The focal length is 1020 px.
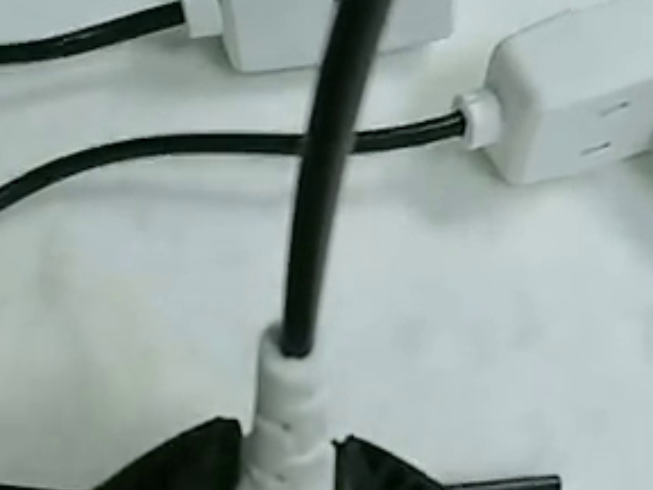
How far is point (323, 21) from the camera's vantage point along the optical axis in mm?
209

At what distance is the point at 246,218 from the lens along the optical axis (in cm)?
20.2

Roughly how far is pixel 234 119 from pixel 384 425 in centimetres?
7.5

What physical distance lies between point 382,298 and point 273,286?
2.1cm

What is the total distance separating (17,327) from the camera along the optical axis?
186mm

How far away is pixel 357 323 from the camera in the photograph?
7.48 inches

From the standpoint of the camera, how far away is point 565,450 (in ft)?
0.584

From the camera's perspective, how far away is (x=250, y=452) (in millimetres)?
121

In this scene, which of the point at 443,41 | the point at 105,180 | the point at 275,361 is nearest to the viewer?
the point at 275,361

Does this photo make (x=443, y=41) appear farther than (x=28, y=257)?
Yes

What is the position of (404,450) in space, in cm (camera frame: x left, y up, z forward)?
(-1.4, -3.6, 17.6)

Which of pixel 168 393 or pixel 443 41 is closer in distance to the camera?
pixel 168 393

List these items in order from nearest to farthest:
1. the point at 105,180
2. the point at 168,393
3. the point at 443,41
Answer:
the point at 168,393
the point at 105,180
the point at 443,41

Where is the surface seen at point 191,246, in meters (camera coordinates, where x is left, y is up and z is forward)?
(0.026, 0.000, 0.198)

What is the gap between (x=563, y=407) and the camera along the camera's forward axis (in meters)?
0.183

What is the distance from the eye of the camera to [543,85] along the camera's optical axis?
0.625ft

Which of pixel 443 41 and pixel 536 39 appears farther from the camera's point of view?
pixel 443 41

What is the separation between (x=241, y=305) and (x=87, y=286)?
0.095ft

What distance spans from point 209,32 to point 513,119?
0.211 ft

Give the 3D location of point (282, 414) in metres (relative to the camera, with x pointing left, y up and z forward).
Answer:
(0.005, -0.019, 0.115)

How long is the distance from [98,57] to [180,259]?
0.055 meters

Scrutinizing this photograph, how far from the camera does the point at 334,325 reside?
19.0 cm

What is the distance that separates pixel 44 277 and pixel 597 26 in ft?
0.379
